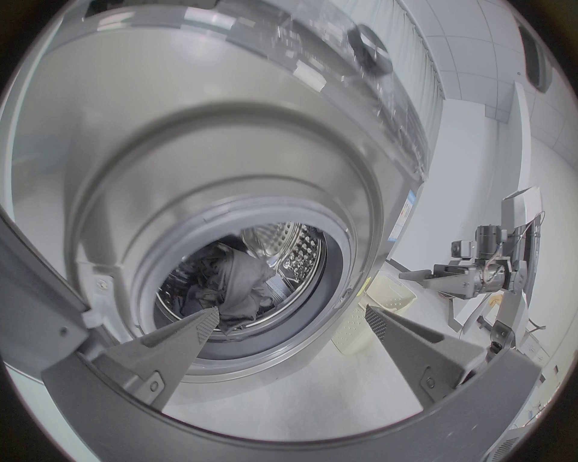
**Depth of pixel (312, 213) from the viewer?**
Around 15 cm.

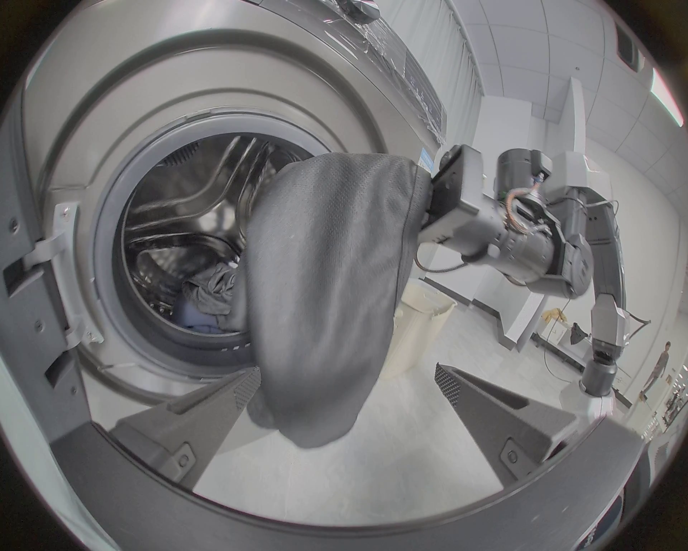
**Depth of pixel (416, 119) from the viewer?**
Around 22 cm.

